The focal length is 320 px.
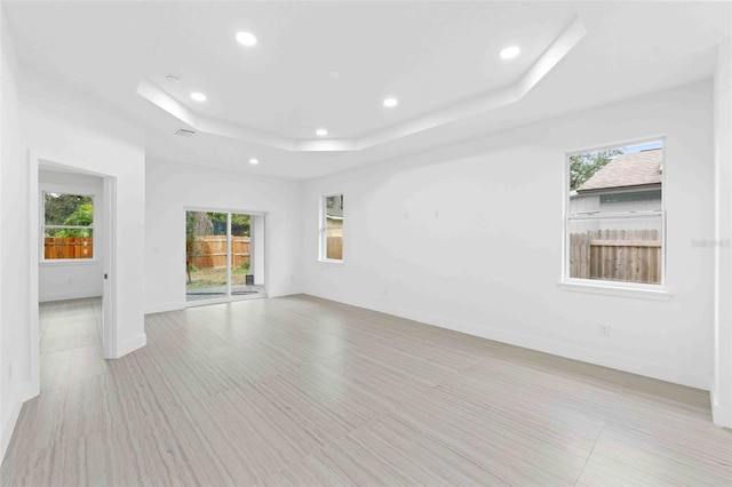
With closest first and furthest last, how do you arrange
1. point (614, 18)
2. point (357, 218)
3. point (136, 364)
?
1. point (614, 18)
2. point (136, 364)
3. point (357, 218)

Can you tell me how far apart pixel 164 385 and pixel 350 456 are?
2045 mm

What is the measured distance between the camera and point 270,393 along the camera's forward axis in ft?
9.52

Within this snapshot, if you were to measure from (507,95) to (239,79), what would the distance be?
286cm

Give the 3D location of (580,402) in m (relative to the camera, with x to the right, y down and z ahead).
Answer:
(1.83, 1.36, 2.74)

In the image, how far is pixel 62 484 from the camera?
1.81 metres

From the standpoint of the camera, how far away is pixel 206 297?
6.80 metres

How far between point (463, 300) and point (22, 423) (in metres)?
4.74

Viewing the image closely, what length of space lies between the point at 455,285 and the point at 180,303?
5189 millimetres

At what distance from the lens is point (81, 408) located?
8.60 feet

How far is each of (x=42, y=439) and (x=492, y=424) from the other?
3.18 meters

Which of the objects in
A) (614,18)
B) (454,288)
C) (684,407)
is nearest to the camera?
(614,18)

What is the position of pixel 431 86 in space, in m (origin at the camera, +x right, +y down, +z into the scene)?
(0.72, -1.71, 3.50)

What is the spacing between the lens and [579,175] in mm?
3854

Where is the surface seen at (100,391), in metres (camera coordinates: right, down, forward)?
(-2.41, 1.34, 2.91)

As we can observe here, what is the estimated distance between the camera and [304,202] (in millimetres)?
8023

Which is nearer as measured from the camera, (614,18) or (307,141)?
(614,18)

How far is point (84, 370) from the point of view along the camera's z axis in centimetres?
335

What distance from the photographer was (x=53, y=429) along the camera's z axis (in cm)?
233

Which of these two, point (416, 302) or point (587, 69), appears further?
point (416, 302)

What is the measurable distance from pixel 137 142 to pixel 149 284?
9.75ft

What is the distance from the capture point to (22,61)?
2666mm
